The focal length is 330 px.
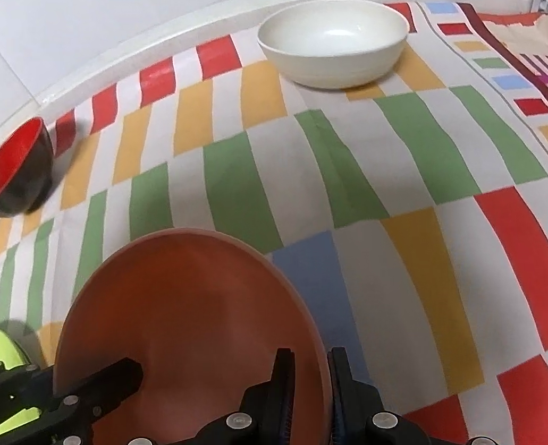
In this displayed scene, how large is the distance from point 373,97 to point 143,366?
254 millimetres

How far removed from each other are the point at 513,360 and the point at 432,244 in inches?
3.28

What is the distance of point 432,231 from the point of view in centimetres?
17.9

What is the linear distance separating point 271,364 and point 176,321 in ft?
0.166

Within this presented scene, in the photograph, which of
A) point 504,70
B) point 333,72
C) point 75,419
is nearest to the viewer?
point 75,419

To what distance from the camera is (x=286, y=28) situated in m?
0.278

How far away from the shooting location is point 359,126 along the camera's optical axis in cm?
23.6

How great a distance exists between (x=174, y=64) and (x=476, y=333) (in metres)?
0.378

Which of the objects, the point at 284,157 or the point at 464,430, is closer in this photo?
the point at 464,430

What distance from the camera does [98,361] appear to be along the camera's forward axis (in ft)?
0.435

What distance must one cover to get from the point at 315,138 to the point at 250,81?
113mm

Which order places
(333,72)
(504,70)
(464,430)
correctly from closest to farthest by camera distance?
(464,430) → (333,72) → (504,70)

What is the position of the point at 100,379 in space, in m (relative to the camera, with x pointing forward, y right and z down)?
(0.116, -0.078, 0.064)

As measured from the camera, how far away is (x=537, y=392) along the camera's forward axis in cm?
11.5

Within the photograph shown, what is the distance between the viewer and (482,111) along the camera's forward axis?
8.84 inches

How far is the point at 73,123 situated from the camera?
0.346m

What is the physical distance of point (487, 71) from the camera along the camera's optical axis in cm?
25.3

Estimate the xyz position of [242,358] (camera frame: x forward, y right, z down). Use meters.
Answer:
(0.137, -0.015, 0.060)

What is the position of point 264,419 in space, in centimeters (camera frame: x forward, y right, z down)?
(7.5, -0.4, 5.1)

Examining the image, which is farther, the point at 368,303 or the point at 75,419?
the point at 368,303

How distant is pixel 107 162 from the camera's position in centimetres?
29.1

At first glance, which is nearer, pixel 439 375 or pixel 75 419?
pixel 75 419

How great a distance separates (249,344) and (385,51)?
21.6 centimetres
